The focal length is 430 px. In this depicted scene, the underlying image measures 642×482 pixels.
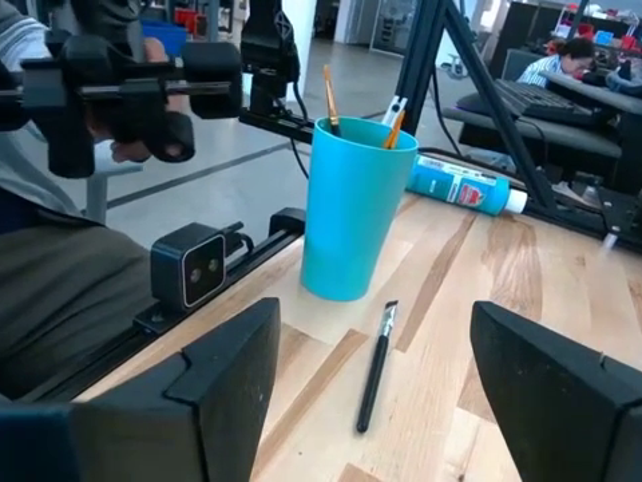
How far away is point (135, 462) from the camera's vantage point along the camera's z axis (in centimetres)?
4.5

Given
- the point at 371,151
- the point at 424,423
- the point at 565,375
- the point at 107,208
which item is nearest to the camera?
the point at 565,375

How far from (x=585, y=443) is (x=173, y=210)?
2.216m

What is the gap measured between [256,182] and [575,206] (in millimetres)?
2168

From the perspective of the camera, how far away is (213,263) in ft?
1.002

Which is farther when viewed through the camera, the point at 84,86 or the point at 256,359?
the point at 84,86

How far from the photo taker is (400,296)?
14.55 inches

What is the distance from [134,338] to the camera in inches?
11.05

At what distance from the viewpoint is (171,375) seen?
2.62 inches

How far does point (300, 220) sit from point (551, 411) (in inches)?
14.98

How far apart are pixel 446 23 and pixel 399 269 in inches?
13.84

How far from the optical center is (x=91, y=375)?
0.249 metres

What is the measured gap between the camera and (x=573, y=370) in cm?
6.8

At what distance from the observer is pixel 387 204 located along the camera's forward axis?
31.2cm

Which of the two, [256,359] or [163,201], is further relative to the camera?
[163,201]

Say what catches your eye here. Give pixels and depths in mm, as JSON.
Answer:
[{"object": "teal cup", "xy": [352, 208], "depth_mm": 305}, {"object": "brush", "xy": [373, 368], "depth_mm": 282}]

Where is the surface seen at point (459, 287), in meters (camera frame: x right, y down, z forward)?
(0.128, 0.043, 0.398)

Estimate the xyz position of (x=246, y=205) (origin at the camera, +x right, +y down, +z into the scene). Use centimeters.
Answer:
(-39.0, -18.8, 232.1)
